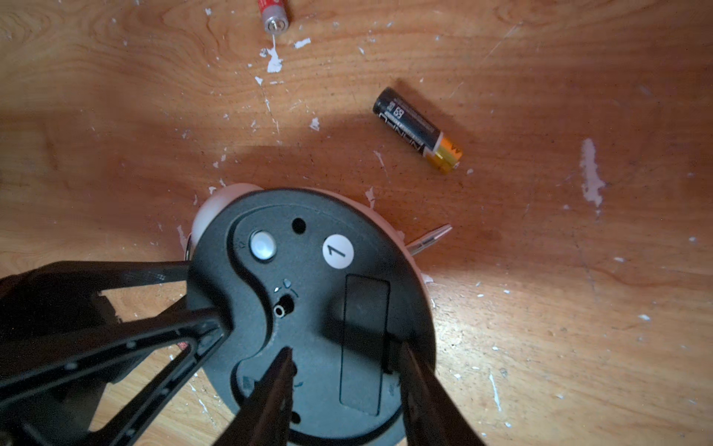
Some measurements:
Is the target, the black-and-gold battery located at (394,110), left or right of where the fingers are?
right
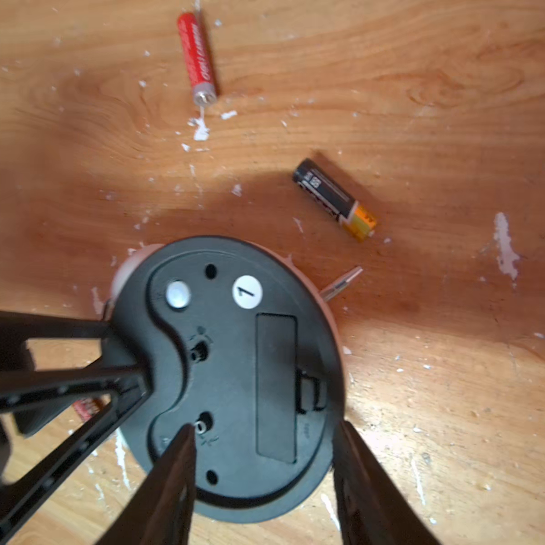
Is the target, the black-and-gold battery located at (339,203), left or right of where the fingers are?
right
